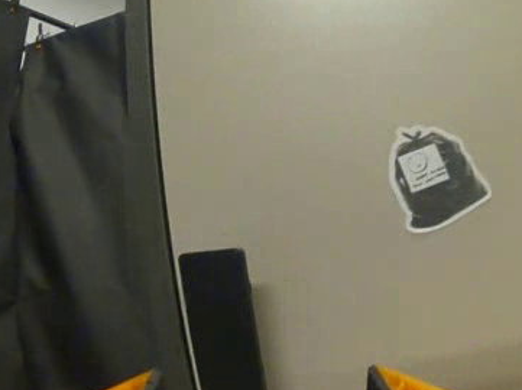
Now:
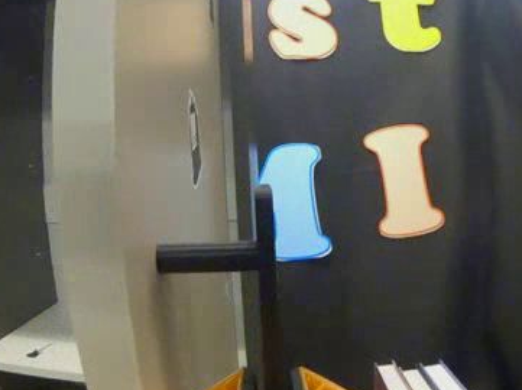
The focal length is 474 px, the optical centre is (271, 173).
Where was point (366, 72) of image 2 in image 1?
out of view
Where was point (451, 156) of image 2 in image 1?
out of view
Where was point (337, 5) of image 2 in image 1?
hidden
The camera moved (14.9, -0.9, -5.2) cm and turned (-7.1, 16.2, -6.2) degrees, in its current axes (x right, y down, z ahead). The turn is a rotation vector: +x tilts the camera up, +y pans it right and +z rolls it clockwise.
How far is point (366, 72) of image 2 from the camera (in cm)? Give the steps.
In image 1: out of view, so can't triangulate
Depth by eye ≈ 123.8 cm
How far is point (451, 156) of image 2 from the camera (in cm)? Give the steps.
In image 1: out of view, so can't triangulate
Depth by eye ≈ 115.7 cm
